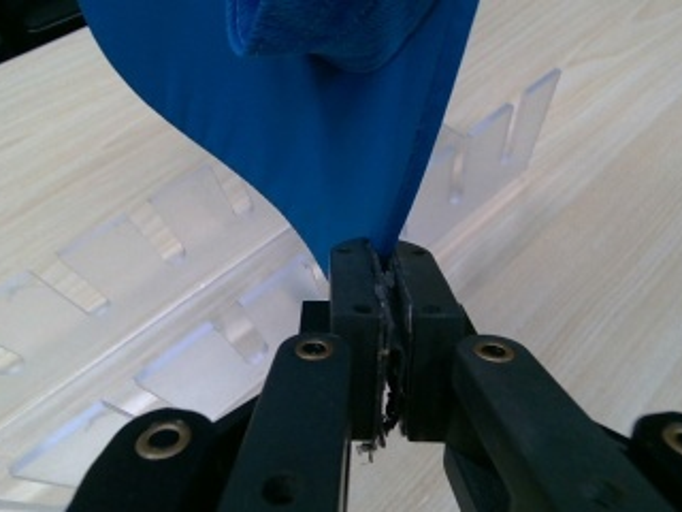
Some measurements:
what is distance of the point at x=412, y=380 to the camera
Estimated at 8.0 centimeters.
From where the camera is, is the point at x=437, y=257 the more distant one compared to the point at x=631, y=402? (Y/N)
Y
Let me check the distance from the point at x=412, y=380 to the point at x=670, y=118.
30.1 centimeters or so.
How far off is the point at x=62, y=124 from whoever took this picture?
Close to 32.9 centimeters.
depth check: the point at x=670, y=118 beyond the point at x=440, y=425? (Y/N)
Y
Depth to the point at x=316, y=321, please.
Around 9.3 centimeters.
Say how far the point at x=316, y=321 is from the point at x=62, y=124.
About 32.4 centimeters, straight-line.
